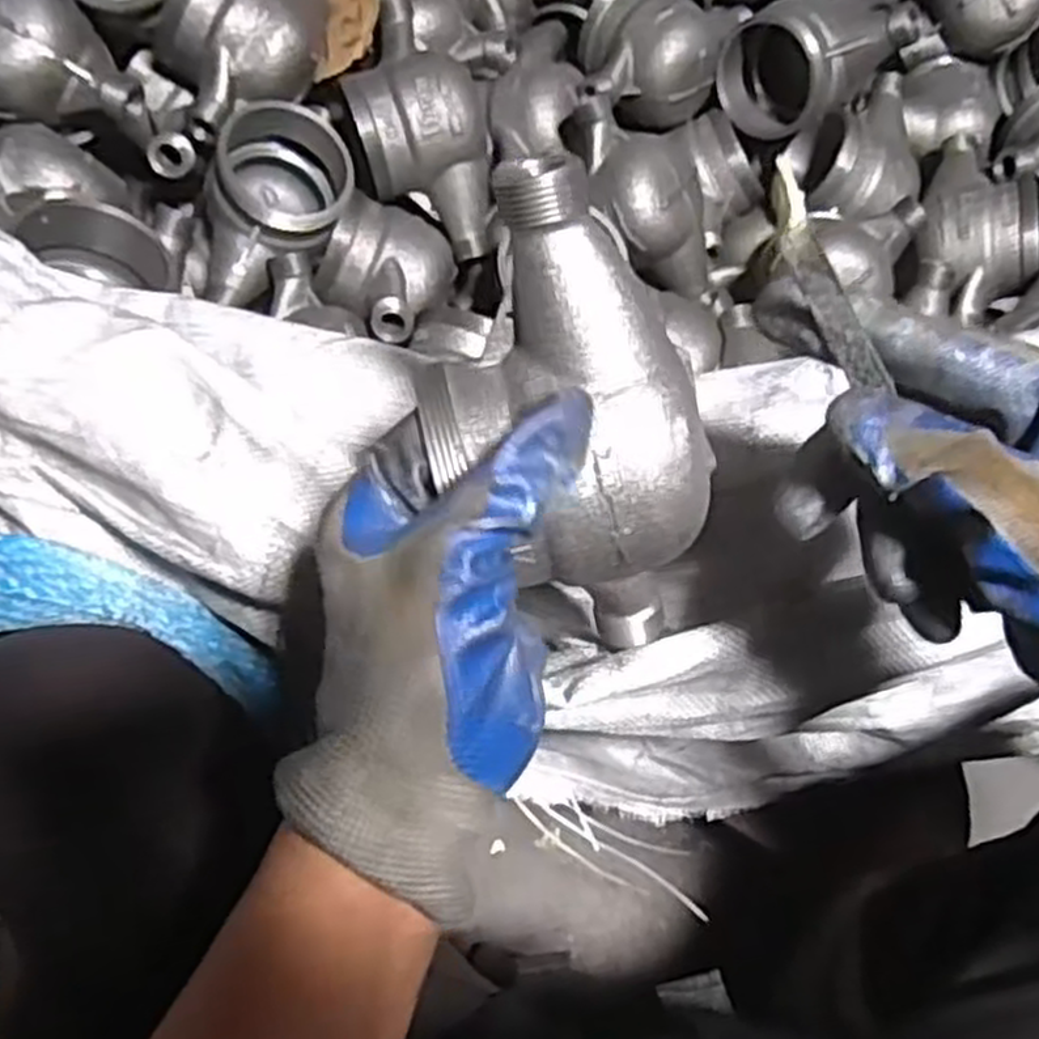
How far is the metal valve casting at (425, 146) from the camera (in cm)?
64.1
